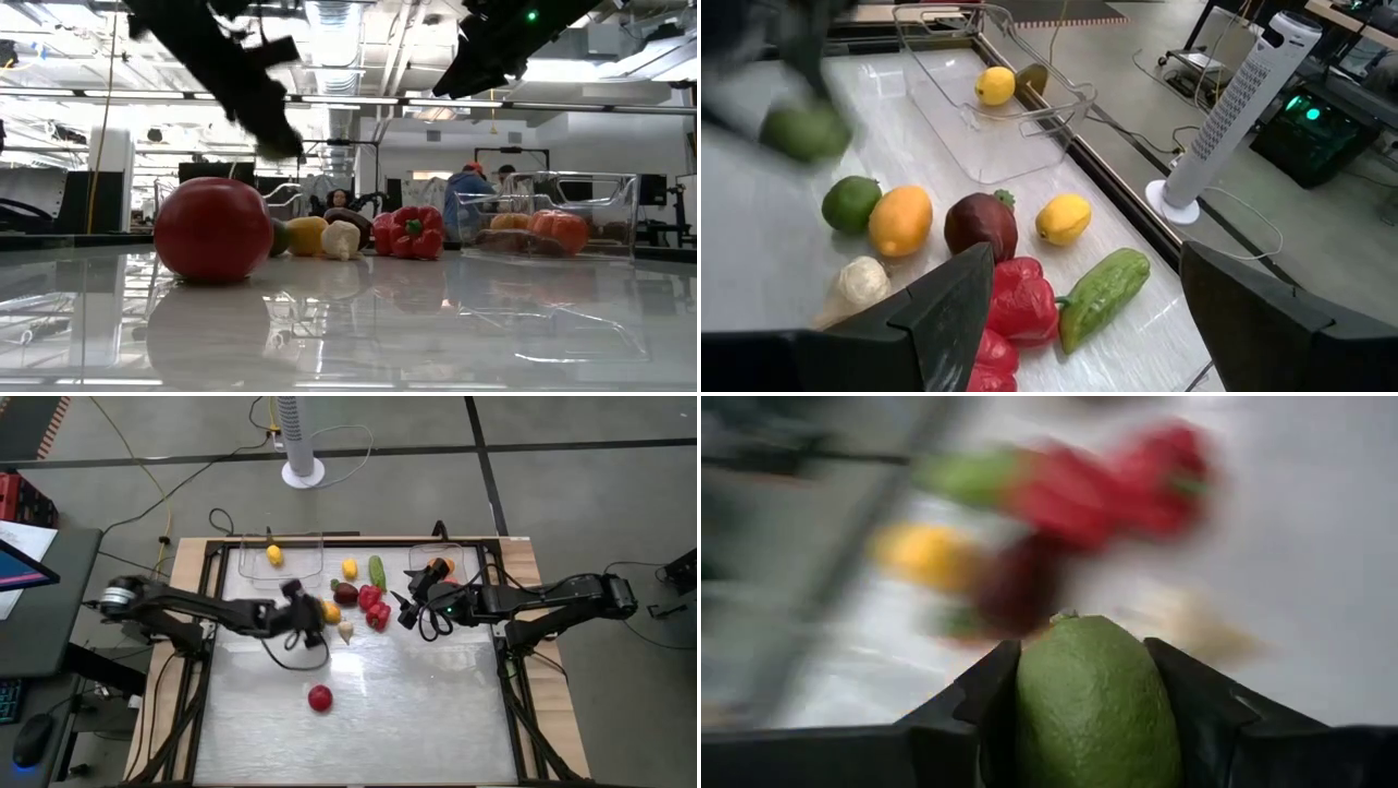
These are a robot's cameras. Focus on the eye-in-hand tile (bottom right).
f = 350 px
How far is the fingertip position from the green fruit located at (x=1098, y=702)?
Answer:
Roughly 36 millimetres.
